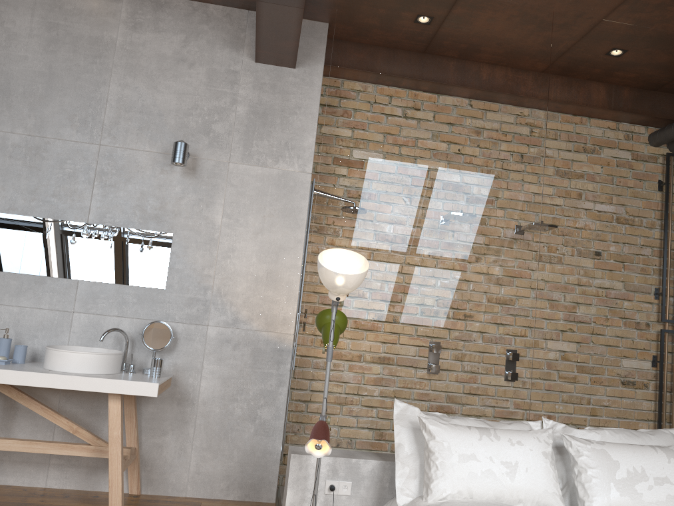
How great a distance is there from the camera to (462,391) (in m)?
3.49

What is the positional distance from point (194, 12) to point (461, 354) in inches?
117

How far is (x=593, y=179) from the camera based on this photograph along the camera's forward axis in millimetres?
3754

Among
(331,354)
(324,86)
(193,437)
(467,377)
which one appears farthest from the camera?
(324,86)

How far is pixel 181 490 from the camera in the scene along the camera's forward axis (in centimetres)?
381

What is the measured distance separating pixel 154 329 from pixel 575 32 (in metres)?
3.34

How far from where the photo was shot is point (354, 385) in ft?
11.2

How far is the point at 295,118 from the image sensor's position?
419 centimetres

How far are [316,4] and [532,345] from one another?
2683 mm

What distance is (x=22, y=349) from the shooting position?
3594mm

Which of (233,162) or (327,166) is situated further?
(233,162)

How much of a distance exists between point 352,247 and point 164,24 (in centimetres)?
214

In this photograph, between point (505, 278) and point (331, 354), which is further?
point (505, 278)

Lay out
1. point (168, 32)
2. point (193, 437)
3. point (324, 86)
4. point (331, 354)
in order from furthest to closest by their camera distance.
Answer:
point (324, 86)
point (168, 32)
point (193, 437)
point (331, 354)

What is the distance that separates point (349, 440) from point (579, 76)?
2.71 meters

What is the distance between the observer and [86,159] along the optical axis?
3.97 meters

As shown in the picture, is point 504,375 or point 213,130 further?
point 213,130

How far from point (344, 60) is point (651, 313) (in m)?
2.48

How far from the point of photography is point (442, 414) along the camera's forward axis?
3257 millimetres

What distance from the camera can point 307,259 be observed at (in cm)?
451

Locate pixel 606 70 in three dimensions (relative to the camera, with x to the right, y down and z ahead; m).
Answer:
(1.76, -1.19, 3.85)

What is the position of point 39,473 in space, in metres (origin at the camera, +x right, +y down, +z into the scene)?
(-1.87, 1.38, 3.71)

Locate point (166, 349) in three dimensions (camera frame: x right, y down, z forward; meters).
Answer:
(-1.12, 0.64, 3.90)
